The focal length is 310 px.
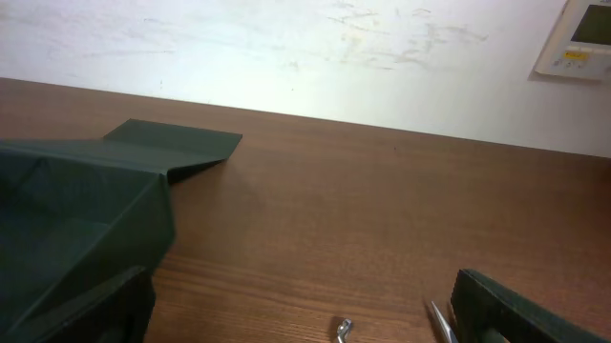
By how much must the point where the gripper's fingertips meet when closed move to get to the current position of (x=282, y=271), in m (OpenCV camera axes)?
(-0.020, 0.064, 0.210)

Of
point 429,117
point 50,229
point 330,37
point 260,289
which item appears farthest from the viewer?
point 429,117

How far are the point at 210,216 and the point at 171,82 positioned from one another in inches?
15.15

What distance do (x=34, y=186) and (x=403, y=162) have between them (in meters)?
0.48

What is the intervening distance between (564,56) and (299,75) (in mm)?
441

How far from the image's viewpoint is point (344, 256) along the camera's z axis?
32.8 centimetres

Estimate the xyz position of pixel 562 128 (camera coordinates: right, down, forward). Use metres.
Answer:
(0.495, -0.080, 0.583)

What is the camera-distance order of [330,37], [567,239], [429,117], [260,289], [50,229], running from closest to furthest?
[260,289] < [50,229] < [567,239] < [330,37] < [429,117]

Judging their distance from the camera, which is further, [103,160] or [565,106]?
[565,106]

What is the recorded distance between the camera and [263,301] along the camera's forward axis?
0.28 meters

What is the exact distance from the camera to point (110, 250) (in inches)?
8.59

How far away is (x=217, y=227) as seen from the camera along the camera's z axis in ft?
1.14

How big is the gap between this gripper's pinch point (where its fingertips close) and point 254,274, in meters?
0.22

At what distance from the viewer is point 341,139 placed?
0.56m

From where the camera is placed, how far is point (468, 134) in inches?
24.20

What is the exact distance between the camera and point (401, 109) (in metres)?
0.60

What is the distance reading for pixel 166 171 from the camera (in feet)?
0.95

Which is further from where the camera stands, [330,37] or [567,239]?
[330,37]

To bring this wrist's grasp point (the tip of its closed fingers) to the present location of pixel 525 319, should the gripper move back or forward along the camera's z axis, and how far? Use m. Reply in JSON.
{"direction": "back", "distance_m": 0.030}

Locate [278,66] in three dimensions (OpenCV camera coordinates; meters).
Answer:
(-0.046, -0.198, 0.586)

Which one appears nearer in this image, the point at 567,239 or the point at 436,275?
the point at 436,275

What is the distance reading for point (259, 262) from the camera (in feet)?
1.02

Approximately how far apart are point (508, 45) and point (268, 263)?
0.53 meters

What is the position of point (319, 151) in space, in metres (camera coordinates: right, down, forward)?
(0.028, -0.032, 0.518)

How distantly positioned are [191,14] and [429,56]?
0.43 m

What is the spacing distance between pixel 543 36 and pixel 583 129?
0.21m

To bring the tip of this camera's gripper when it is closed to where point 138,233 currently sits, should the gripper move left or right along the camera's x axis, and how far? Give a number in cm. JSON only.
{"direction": "left", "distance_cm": 13.5}
